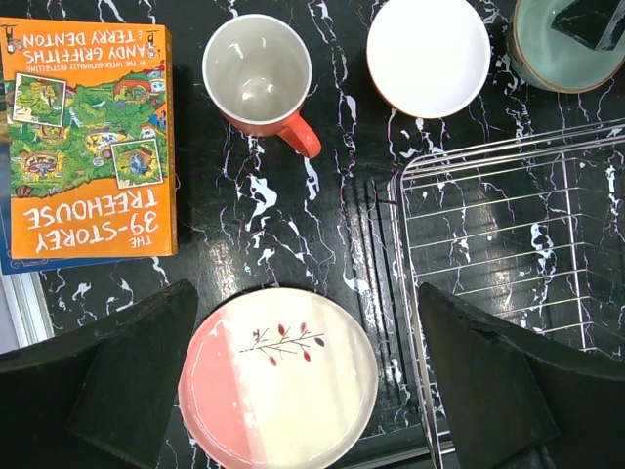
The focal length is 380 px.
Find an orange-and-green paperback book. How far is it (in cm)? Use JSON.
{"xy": [88, 137], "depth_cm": 32.1}
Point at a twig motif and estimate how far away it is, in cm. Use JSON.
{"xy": [282, 343], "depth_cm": 40.2}
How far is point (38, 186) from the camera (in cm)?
31.9
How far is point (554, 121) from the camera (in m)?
0.422
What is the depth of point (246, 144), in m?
0.389
